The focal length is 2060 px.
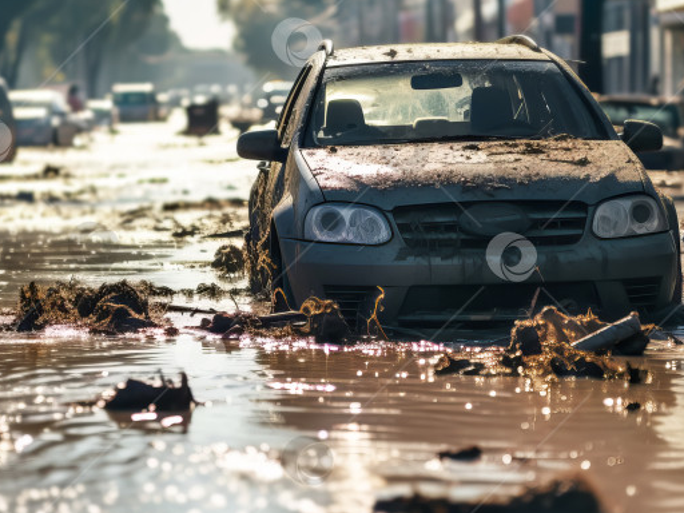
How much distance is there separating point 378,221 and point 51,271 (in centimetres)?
503

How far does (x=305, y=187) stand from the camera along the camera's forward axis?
31.9 ft

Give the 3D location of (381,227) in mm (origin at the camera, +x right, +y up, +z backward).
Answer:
(179, 130, -9363)

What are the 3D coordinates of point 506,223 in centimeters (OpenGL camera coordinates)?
(74, 15, -933)

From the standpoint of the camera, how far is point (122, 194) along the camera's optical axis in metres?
26.6

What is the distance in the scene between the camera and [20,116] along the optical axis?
50301mm

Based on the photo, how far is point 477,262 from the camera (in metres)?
9.25

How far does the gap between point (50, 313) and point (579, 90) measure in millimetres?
3040

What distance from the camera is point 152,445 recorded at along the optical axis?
21.5ft

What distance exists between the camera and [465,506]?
5.54 metres

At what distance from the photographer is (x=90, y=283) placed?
12.7 metres

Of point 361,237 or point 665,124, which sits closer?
point 361,237

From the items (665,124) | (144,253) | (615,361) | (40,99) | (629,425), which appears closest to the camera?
(629,425)

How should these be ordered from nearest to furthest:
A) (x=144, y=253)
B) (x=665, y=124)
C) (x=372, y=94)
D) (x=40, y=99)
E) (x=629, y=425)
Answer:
(x=629, y=425), (x=372, y=94), (x=144, y=253), (x=665, y=124), (x=40, y=99)

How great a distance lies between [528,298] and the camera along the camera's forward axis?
9.37 meters

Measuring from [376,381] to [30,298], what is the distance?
3.18 metres

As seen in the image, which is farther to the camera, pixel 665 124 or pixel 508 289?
pixel 665 124

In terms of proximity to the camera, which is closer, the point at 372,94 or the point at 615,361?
the point at 615,361

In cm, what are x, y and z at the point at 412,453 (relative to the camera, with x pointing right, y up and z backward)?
(22, -61, -638)

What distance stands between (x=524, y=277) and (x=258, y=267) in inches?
98.3

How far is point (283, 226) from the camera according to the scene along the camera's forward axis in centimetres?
982

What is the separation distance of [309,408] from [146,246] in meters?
9.37

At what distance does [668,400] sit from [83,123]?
57.0 m
